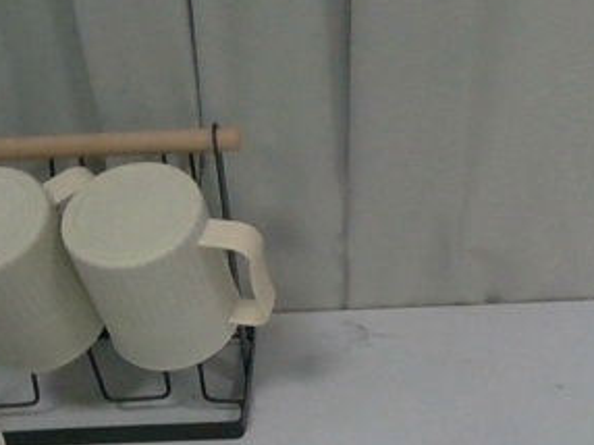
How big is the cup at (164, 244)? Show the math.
True size ≈ 11.8 cm
Opposite edges: (125, 164), (216, 351)
Size in the image = sqrt((216 - 125)^2 + (351 - 164)^2) = 208 px
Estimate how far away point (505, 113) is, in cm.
54.2
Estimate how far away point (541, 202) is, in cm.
58.7
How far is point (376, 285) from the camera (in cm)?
63.4
